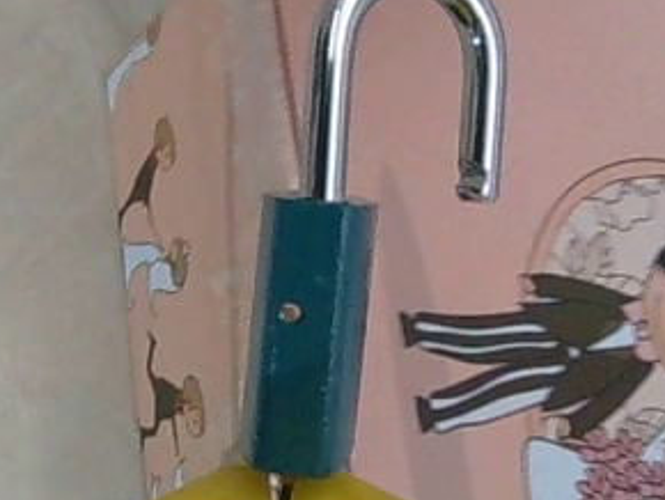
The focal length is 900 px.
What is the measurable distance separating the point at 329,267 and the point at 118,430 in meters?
0.149

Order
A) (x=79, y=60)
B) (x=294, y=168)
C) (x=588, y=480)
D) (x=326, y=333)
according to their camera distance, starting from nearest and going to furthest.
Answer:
(x=326, y=333) < (x=294, y=168) < (x=588, y=480) < (x=79, y=60)

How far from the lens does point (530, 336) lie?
0.181m

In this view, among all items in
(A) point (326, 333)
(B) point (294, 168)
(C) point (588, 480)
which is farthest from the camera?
(C) point (588, 480)

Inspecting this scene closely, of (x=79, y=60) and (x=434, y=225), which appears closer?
(x=434, y=225)

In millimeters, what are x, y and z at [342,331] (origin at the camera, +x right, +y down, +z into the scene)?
(1, 7, 85)

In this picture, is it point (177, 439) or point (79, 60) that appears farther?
point (79, 60)

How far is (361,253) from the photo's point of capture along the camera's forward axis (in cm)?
8.5

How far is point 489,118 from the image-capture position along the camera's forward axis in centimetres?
10.6

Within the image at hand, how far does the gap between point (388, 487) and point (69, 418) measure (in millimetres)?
92

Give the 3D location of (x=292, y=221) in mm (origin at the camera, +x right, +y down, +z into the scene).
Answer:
(-4, -3, 84)

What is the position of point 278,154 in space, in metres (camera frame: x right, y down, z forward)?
(-0.010, -0.017, 0.158)

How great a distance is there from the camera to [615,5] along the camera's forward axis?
8.95 inches

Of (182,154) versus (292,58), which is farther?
(182,154)

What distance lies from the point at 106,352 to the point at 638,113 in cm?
14.1

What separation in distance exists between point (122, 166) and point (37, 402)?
61mm

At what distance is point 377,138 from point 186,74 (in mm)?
48

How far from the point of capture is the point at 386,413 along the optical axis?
157mm

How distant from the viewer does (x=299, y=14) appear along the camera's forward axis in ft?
0.551

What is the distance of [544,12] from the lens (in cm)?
21.1

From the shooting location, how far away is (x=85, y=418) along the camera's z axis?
0.214 m

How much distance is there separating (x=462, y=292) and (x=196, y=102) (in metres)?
0.068

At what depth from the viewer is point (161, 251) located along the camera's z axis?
0.673ft
